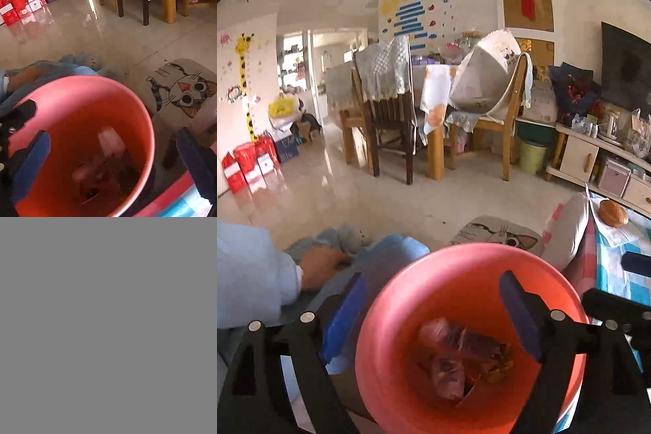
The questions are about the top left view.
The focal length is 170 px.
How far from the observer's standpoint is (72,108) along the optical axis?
10.76 inches

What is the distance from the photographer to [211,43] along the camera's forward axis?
36.29 inches

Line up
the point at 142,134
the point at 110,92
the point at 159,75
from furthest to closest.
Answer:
the point at 159,75 > the point at 110,92 > the point at 142,134

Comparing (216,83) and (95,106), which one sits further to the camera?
(216,83)

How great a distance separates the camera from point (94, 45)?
1.186m

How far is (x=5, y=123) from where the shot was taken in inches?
4.43

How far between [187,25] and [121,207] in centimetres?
131.8

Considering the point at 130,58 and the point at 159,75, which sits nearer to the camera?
the point at 159,75

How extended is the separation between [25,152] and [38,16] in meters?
2.456

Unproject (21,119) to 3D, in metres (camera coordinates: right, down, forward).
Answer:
(-0.071, 0.011, 0.128)

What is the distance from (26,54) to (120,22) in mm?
898

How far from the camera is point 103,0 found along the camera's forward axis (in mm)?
1648

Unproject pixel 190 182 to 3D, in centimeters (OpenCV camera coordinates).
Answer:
(9.1, 8.6, 16.5)

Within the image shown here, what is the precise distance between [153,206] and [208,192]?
11.8cm

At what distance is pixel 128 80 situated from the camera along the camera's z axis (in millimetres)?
915

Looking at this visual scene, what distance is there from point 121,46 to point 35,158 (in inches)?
43.90

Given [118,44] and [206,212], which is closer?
[206,212]

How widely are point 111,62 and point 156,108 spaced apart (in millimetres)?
649

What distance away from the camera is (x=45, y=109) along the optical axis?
10.21 inches

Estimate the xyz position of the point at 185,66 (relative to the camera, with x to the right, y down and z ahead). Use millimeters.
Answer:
(260, -135, 519)

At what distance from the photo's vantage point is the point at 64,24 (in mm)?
1576

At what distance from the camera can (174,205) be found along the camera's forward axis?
0.154 m

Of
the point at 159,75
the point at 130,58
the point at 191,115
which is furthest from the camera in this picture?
the point at 130,58
